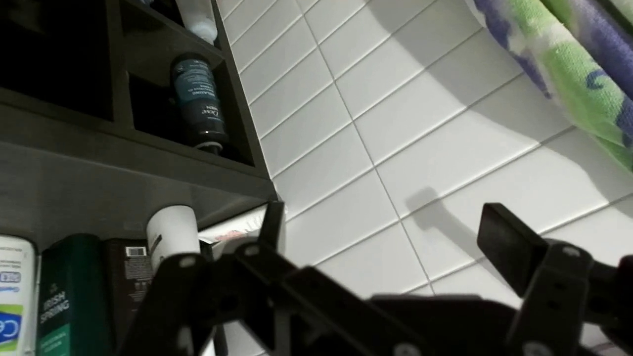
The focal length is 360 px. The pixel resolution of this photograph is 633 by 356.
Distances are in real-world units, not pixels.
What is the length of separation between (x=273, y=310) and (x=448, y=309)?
0.046m

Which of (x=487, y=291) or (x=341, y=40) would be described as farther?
(x=341, y=40)

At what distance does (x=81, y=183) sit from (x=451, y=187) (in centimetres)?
37.6

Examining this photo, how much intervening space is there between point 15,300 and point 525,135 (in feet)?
1.750

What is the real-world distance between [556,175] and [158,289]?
0.374 metres

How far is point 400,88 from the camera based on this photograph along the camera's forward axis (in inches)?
18.16

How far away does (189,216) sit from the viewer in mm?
437

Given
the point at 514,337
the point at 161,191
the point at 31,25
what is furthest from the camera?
the point at 31,25

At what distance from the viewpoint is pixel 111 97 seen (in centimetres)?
38.3

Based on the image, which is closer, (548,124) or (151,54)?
(548,124)

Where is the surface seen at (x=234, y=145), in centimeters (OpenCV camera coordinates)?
(-12.7, -5.1, 55.6)

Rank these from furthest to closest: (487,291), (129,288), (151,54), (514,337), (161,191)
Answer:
(151,54)
(129,288)
(161,191)
(487,291)
(514,337)

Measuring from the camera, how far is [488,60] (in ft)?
1.328

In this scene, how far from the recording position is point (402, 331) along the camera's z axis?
7.4cm

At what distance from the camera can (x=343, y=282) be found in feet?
1.463

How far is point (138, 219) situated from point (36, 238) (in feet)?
0.328

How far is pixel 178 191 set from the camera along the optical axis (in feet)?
1.340

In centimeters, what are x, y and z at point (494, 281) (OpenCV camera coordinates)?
(17.6, 10.3, 35.9)

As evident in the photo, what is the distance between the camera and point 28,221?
0.363 m

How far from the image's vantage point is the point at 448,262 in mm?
387

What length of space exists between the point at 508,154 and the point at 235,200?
12.75 inches

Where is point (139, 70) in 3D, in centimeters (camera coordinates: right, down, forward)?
(-29.0, -17.5, 59.3)

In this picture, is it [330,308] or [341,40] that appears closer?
[330,308]
